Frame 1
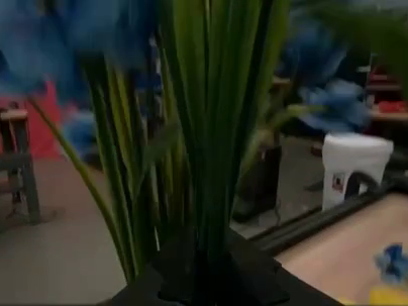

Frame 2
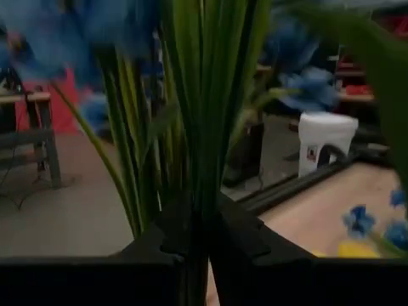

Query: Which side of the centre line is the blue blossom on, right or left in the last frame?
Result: right
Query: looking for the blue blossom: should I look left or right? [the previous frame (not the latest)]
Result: right
